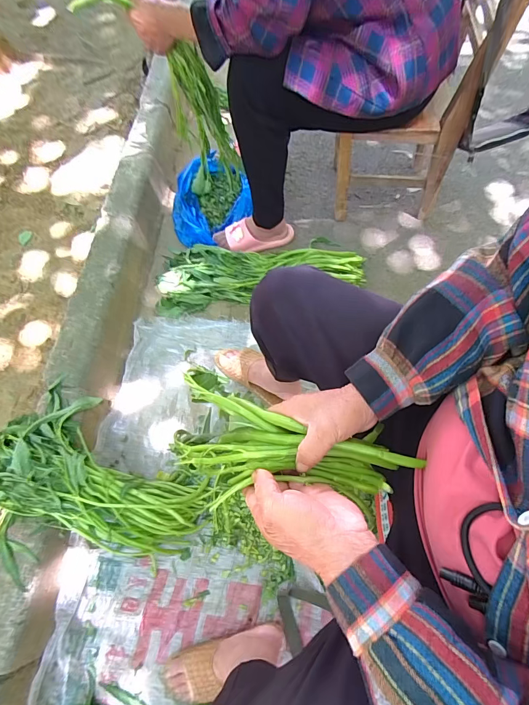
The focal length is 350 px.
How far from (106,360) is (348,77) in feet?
2.611

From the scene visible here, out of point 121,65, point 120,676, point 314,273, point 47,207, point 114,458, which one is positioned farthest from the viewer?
point 121,65

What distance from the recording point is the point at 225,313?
1047 millimetres

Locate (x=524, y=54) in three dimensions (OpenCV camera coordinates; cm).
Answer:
(109.1, -121.6, 153.5)

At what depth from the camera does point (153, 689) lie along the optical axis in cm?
61.8

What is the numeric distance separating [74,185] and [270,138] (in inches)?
31.42

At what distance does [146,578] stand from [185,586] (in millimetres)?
88

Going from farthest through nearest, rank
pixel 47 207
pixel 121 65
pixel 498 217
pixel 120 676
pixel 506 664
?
pixel 121 65
pixel 47 207
pixel 498 217
pixel 120 676
pixel 506 664

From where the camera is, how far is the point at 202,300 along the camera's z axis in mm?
1030

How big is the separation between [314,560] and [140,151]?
1.280m

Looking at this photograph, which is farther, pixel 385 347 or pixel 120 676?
pixel 120 676

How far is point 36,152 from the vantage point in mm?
1419

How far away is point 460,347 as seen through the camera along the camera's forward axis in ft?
0.993

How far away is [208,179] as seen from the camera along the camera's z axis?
48.01 inches

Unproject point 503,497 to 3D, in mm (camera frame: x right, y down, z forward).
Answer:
(160, 97, 209)

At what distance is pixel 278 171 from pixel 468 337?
2.502 ft

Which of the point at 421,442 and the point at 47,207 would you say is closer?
the point at 421,442

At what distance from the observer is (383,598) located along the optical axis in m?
0.212

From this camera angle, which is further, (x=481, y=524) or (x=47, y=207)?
(x=47, y=207)

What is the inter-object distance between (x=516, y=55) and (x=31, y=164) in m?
1.932

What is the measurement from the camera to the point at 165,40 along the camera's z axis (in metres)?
0.841

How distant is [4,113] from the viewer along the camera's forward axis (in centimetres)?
154.7

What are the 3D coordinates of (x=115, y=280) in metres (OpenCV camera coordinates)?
(-0.365, -0.168, 0.969)
